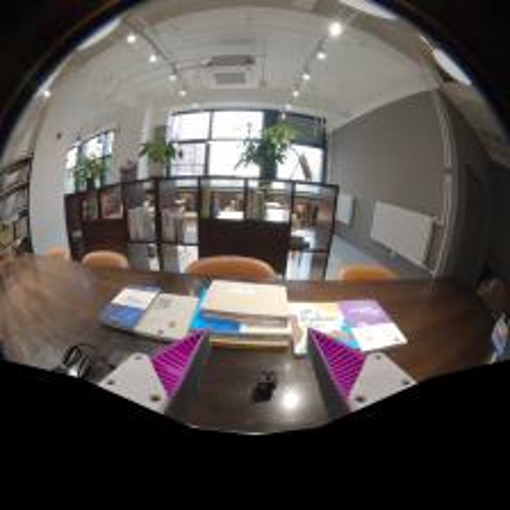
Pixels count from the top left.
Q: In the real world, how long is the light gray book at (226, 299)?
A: 0.232 meters.
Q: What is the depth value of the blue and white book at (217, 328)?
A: 0.484 meters.
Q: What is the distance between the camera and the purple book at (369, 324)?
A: 0.556 meters.
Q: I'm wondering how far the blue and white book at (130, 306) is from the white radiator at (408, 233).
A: 3.283 meters.
